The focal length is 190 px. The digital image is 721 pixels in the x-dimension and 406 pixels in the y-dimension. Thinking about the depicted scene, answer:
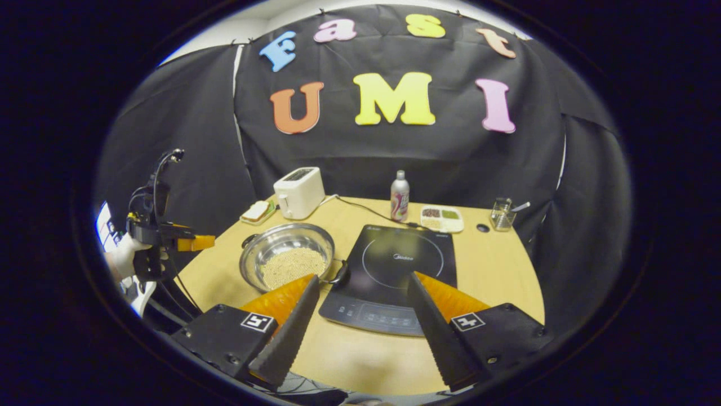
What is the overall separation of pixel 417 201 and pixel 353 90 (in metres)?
0.688

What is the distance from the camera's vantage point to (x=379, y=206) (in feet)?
2.497

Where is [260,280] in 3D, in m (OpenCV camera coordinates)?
(-0.252, 0.204, 0.364)

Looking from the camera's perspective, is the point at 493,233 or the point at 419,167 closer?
the point at 493,233

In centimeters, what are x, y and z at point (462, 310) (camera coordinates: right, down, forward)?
(6.0, 7.0, 7.9)

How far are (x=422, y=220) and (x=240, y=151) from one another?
106.1 cm

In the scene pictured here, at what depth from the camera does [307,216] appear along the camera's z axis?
0.706 meters

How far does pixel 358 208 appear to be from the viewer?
0.757 meters

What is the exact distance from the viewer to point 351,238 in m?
0.578

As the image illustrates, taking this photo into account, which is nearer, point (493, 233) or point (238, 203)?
point (493, 233)

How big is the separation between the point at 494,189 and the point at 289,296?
91.1cm

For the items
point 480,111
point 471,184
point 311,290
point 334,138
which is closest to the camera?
point 311,290

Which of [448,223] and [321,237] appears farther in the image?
[448,223]

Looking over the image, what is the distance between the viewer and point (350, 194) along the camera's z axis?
3.145 feet

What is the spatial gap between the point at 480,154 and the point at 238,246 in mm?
1069

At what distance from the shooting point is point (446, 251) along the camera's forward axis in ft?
1.385

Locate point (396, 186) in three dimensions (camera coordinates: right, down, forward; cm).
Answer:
(11.3, -7.7, 59.0)

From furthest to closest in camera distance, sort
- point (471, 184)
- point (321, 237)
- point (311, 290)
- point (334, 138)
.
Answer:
1. point (334, 138)
2. point (471, 184)
3. point (321, 237)
4. point (311, 290)

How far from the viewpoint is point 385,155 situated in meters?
0.804

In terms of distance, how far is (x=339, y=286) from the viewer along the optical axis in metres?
0.358

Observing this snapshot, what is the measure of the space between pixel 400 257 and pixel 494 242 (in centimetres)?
34.1

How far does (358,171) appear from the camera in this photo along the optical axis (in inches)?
34.65

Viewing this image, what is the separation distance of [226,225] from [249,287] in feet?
2.297
